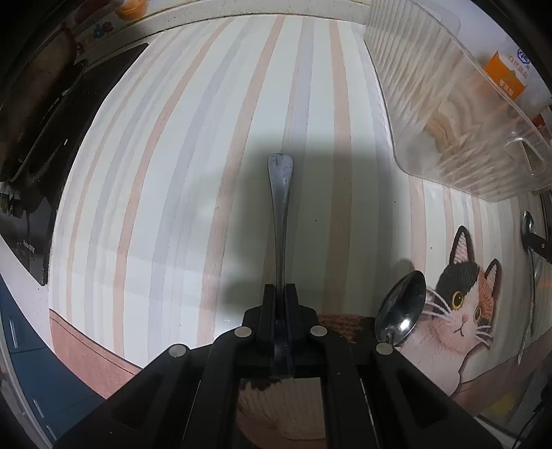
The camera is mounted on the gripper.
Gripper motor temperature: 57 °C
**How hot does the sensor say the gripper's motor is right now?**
The gripper motor is reading 57 °C.

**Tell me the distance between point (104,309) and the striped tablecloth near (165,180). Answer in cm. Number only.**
15.1

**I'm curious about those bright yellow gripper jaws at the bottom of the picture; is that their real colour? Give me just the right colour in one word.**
Black

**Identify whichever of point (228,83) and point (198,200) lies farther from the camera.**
point (228,83)

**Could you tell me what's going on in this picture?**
A dark gripper is reaching over a pale striped mat with a cat printed on it, lined up with a slim metal utensil. Another shiny spoon-like piece lies by the cat, and more metal cutlery is at the right edge. A translucent plastic bin sits at the top right, with dark kitchen-like items on the left.

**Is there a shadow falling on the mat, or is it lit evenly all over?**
A soft shadow falls across the middle of the mat, so it isn't lit evenly.

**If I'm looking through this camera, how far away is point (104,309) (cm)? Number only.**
15.5

